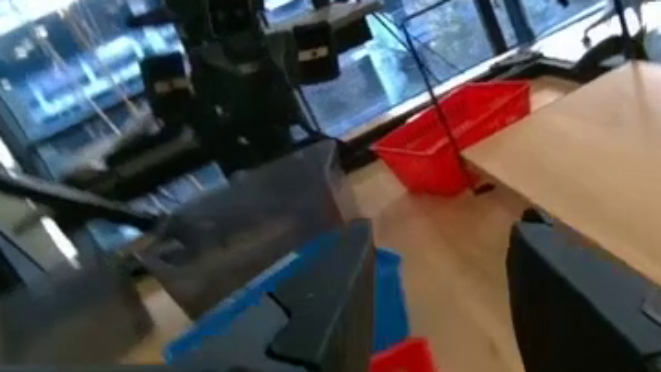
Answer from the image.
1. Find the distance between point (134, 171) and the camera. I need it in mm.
1154
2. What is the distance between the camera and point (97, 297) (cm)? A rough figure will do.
61
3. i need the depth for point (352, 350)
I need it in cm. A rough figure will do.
8
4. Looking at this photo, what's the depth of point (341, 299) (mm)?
73
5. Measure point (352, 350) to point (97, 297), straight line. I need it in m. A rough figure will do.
0.59
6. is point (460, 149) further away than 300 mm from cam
yes
